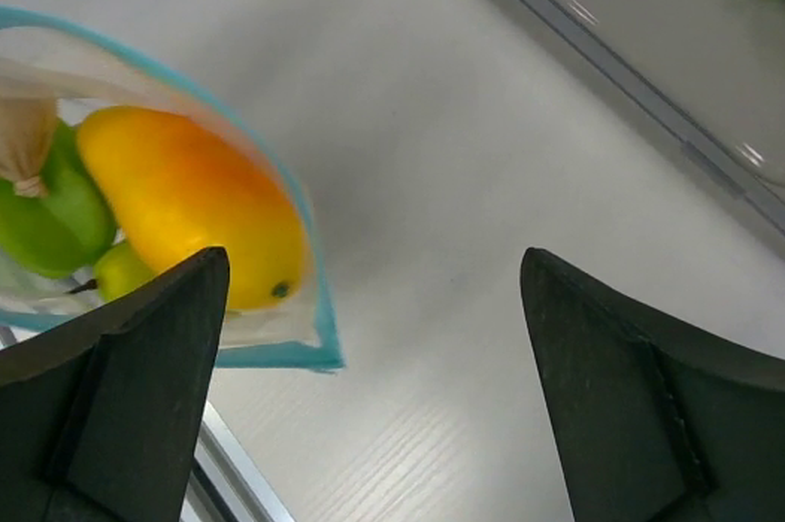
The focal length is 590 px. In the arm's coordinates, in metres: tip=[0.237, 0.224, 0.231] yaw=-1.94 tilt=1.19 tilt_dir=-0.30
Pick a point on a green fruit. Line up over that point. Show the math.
Green fruit: pixel (55, 233)
Spot straight below the gripper: (440, 326)
Offset right in the image ≈ -0.127 m
Offset up in the image ≈ 0.023 m
Image right, in the arm's axes = (cos(yaw), sin(yaw)) = (cos(-1.94), sin(-1.94)) = (-0.361, -0.933)
Image up, in the arm's axes = (-sin(yaw), cos(yaw)) = (0.933, -0.361)
Move = offset right × image right + offset up × image up = -0.127 × (-0.361, -0.933) + 0.023 × (0.933, -0.361) = (0.067, 0.110) m
Goal = tip + move = (0.237, 0.224) + (0.067, 0.110) = (0.304, 0.334) m
Distance to move = √(0.067² + 0.110²) = 0.129 m
Lined up before moving (within 0.02 m)? 0.129 ≥ 0.02, so no
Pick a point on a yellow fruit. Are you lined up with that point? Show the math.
Yellow fruit: pixel (182, 191)
Spot straight below the gripper: (440, 326)
Offset right in the image ≈ -0.074 m
Offset up in the image ≈ 0.034 m
Image right, in the arm's axes = (cos(yaw), sin(yaw)) = (cos(-1.94), sin(-1.94)) = (-0.361, -0.933)
Image up, in the arm's axes = (-sin(yaw), cos(yaw)) = (0.933, -0.361)
Move = offset right × image right + offset up × image up = -0.074 × (-0.361, -0.933) + 0.034 × (0.933, -0.361) = (0.058, 0.057) m
Goal = tip + move = (0.237, 0.224) + (0.058, 0.057) = (0.295, 0.281) m
Distance to move = √(0.058² + 0.057²) = 0.081 m
Lined up (within 0.02 m)? 0.081 ≥ 0.02, so no
